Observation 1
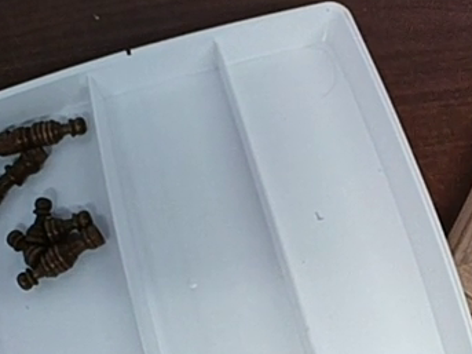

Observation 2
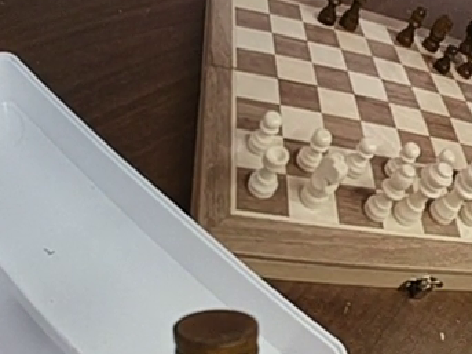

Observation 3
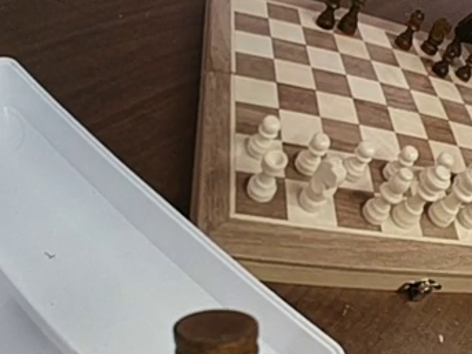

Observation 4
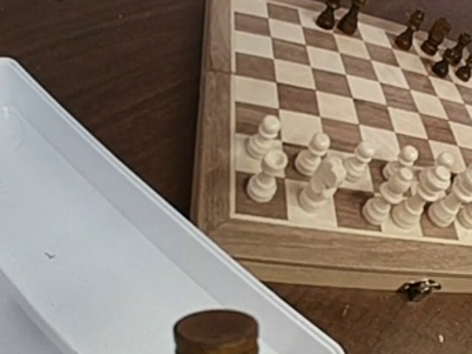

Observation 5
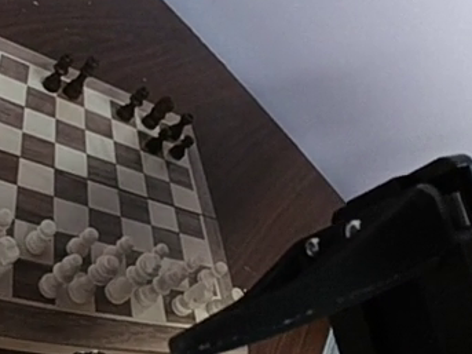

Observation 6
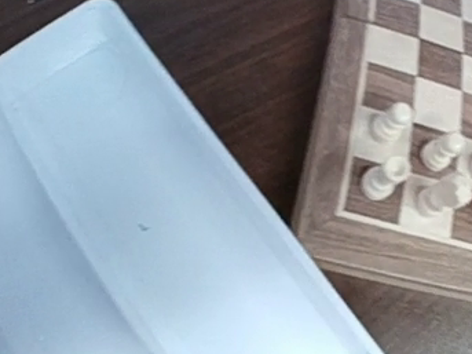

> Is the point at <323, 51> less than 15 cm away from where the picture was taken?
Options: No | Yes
No
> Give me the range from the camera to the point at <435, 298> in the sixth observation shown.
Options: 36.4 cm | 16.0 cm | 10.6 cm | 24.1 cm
24.1 cm
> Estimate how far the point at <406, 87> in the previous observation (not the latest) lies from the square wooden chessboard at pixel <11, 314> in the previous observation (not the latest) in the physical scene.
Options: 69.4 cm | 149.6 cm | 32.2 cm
69.4 cm
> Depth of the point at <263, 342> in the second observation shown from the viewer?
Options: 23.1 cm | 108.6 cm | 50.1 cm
23.1 cm
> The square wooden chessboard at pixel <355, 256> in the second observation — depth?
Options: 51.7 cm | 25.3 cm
25.3 cm
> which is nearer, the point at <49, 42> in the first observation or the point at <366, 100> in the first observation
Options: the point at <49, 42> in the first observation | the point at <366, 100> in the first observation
the point at <366, 100> in the first observation
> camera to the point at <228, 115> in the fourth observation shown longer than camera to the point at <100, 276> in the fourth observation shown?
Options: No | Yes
Yes
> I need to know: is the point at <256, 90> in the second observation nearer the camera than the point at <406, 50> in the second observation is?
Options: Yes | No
Yes
